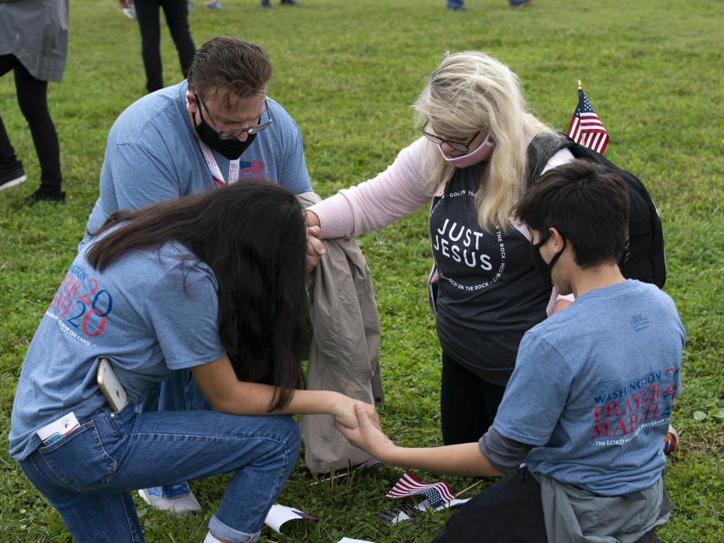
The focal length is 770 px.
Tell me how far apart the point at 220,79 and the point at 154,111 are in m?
0.30

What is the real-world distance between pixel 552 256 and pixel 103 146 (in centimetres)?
596

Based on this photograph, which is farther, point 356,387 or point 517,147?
point 356,387

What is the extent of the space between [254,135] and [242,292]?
874 mm

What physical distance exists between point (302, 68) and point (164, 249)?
8.00m

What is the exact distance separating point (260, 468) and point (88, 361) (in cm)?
61

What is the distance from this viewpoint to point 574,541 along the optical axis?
202 cm

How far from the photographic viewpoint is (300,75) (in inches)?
365

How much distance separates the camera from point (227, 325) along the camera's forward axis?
83.2 inches

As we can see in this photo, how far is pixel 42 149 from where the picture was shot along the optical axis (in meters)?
5.69

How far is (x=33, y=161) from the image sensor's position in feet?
21.9

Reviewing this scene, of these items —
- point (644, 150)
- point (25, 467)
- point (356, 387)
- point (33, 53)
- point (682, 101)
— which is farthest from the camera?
point (682, 101)

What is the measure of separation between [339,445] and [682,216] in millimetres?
3416

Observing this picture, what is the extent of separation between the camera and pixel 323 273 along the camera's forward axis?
2795 mm

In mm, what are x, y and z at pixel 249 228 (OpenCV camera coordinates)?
(-299, -114, 2061)

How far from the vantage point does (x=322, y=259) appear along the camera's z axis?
2.80 meters

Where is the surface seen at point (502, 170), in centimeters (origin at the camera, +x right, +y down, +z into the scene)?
(45, -32, 246)

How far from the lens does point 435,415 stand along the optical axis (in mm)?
3555

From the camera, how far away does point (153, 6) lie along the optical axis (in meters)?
7.26

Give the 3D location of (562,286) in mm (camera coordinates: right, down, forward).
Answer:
(525, 39, 2025)

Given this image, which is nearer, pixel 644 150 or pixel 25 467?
pixel 25 467

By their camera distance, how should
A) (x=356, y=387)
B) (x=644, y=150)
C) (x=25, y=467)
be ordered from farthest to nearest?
1. (x=644, y=150)
2. (x=356, y=387)
3. (x=25, y=467)

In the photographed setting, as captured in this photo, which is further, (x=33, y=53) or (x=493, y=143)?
(x=33, y=53)
